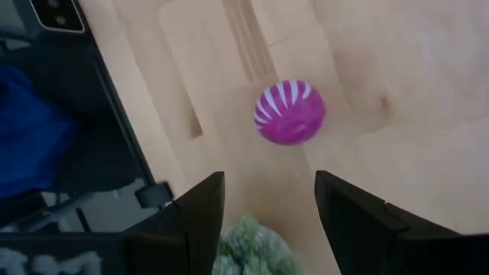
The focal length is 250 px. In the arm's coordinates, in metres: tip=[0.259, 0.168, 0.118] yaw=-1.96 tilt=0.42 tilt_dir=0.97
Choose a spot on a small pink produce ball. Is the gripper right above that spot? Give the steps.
Small pink produce ball: at (289, 114)
Where the gripper would land: (305, 136)
Gap right in the image ~ -0.010 m
Gap up in the image ~ 0.017 m
Image right, in the arm's axes = (cos(yaw), sin(yaw)) = (cos(-1.96), sin(-1.96)) = (-0.379, -0.925)
Image up, in the arm's axes = (-sin(yaw), cos(yaw)) = (0.925, -0.379)
Move = gap right * image right + gap up * image up = -0.010 * (-0.379, -0.925) + 0.017 * (0.925, -0.379) = (0.020, 0.003) m
New position = tip + move = (0.259, 0.168) + (0.020, 0.003) = (0.279, 0.171) m
Length of the move = sqrt(0.020**2 + 0.003**2) = 0.02022 m
Lined up (within 0.02 m)? 0.02022 >= 0.02, so no
